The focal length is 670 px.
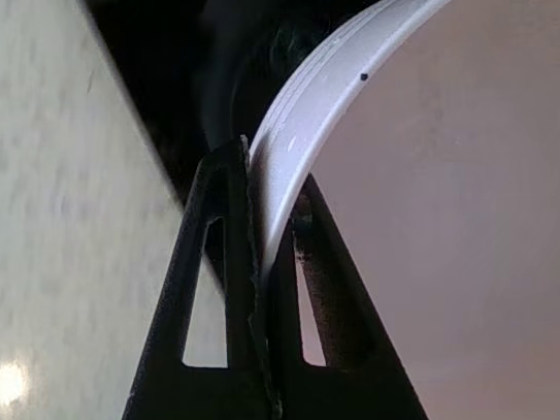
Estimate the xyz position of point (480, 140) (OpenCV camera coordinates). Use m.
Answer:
(0.054, -0.019, 0.191)

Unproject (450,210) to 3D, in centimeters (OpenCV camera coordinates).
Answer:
(4.7, 0.0, 19.7)

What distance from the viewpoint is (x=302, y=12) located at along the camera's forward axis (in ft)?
0.647

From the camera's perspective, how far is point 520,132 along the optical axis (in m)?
0.194

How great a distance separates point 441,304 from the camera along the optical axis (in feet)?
0.684

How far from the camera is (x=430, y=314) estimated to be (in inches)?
8.19

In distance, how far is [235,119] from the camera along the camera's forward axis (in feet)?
0.670

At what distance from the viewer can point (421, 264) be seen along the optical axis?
201 mm

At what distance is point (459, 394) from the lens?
0.207m

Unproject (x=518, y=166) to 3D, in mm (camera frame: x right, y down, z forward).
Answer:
(66, -12, 198)

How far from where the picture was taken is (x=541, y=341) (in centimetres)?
20.4

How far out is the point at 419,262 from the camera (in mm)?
200
